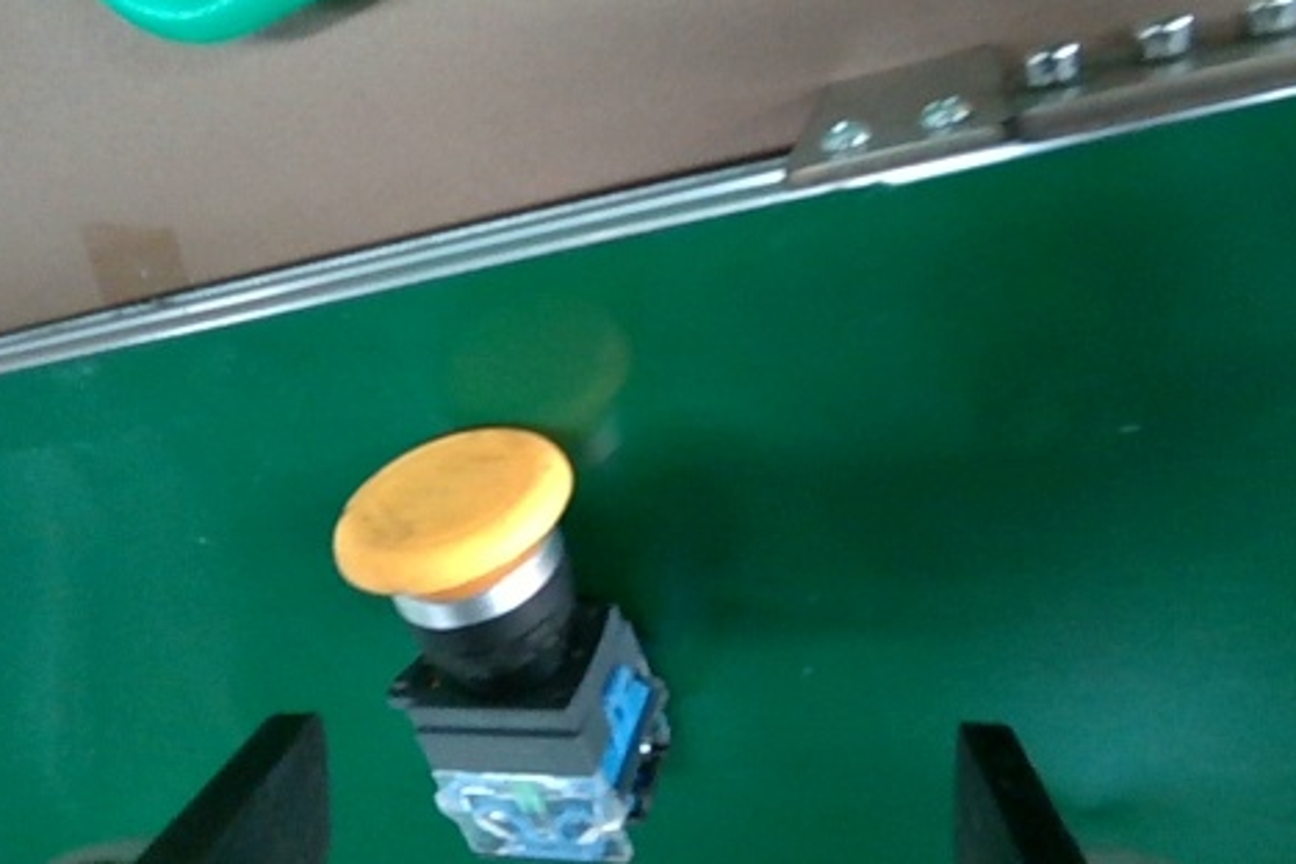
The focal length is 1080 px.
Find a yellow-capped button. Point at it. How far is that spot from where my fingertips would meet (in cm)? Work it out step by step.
Where the fingertips would meet: pixel (651, 749), depth: about 16.4 cm
Yellow-capped button: pixel (458, 508), depth: about 17.2 cm
Forward = object depth - fingertip depth = 17.2 - 16.4 = 0.8 cm
Right of the fingertips: about -3.1 cm
Down from the fingertips: about -3.6 cm
Straight-line distance = sqrt(forward^2 + right^2 + down^2) = sqrt(0.8^2 + (-3.1)^2 + (-3.6)^2) = 4.8 cm
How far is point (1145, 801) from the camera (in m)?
0.192
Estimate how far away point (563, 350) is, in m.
0.178
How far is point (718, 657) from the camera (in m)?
0.199
